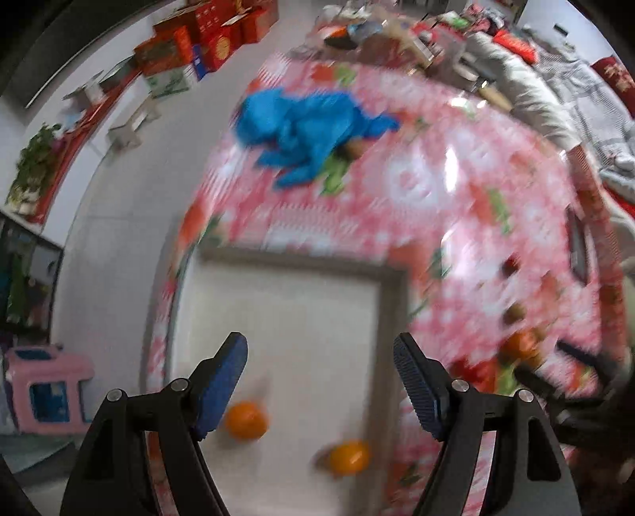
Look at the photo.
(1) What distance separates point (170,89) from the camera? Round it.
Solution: The estimated depth of point (170,89) from the camera is 107 centimeters.
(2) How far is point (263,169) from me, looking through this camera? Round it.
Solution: From the viewpoint of this photo, point (263,169) is 28 centimeters away.
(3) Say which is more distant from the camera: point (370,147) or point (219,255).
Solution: Given point (370,147) and point (219,255), the farther one from the lens is point (370,147).
